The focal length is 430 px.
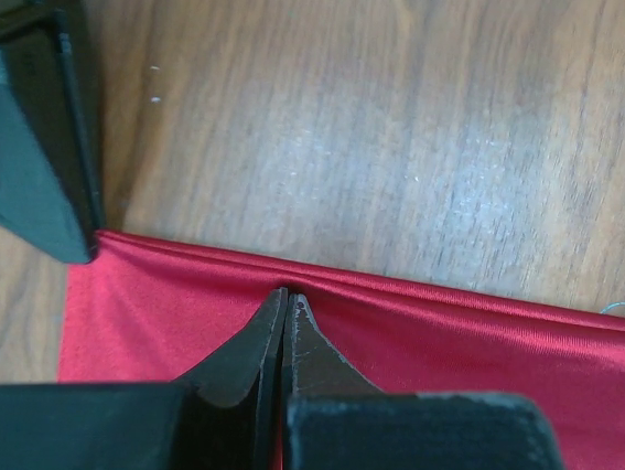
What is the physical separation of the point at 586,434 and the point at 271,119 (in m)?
0.155

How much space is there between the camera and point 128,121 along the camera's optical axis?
0.161 meters

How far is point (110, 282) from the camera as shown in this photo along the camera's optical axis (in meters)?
0.159

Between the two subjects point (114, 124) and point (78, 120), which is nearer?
point (78, 120)

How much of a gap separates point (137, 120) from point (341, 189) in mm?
81

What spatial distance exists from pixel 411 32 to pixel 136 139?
0.358 feet

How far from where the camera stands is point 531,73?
151mm

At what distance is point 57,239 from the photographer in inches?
5.70

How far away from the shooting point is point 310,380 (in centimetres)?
7.7

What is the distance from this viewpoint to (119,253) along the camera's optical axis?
15.7 centimetres

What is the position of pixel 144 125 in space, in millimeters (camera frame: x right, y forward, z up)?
(-63, 161, 41)

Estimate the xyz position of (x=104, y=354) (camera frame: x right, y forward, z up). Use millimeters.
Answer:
(-79, 161, -45)

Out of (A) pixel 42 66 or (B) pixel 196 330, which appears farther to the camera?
(B) pixel 196 330

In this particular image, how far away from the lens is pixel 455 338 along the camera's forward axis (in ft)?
0.490

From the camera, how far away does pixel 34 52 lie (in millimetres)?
106

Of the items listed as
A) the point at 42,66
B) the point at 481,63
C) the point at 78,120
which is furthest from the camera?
the point at 481,63

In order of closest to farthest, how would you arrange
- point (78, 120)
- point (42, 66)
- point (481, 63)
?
point (42, 66) < point (78, 120) < point (481, 63)

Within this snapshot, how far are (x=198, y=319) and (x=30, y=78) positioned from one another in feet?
0.297

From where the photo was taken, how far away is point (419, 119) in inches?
6.05

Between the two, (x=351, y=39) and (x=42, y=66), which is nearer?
(x=42, y=66)

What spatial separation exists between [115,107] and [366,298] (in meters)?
0.118

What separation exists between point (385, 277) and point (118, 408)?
0.417 ft

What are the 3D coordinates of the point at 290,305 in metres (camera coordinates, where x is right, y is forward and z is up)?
(-0.007, 0.131, -0.021)
